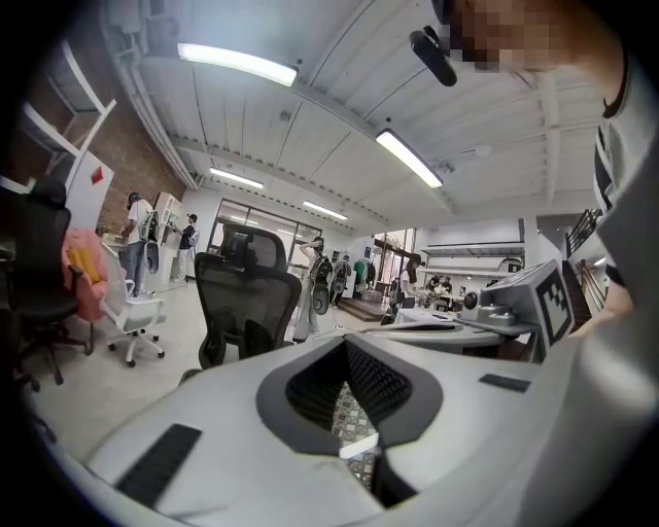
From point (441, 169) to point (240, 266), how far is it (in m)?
2.221

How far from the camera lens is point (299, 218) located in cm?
459.7

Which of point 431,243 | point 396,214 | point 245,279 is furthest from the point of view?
point 431,243

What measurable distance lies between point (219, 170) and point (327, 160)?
7.006ft

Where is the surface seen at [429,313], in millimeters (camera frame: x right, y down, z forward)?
(1157, 658, 1684)

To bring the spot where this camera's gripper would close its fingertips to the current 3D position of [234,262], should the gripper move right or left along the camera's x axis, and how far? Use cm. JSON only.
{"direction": "left", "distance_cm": 36.8}

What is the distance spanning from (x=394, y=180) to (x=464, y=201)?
145.0cm

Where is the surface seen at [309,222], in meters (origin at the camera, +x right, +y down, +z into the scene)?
(-0.832, -1.174, 4.725)

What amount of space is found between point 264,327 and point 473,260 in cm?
560.8

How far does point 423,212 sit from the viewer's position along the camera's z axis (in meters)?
3.327

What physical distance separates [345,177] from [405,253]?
3.194 metres

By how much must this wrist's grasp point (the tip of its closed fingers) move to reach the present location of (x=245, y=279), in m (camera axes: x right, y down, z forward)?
(-0.356, 0.021, 0.434)

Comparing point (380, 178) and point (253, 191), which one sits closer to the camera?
point (380, 178)

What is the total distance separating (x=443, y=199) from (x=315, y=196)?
275.1cm

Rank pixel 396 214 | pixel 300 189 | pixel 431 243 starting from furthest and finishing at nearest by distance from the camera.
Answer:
pixel 431 243 → pixel 396 214 → pixel 300 189

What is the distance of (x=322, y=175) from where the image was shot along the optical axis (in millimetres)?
2778

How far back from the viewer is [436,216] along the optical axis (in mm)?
3202

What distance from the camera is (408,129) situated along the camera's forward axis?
4.571 ft

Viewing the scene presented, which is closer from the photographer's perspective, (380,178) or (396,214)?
(380,178)

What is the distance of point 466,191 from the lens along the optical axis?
2087 mm

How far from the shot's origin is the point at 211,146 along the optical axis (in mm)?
2006

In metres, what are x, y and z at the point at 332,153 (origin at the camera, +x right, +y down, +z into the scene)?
(-0.062, -1.668, 2.142)

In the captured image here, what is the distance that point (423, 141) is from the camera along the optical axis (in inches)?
58.86

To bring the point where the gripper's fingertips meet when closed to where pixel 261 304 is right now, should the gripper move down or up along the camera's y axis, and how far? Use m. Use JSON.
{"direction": "down", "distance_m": 0.124}

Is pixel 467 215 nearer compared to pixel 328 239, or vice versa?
pixel 467 215

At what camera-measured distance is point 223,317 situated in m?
0.587

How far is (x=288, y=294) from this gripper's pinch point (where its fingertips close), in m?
0.499
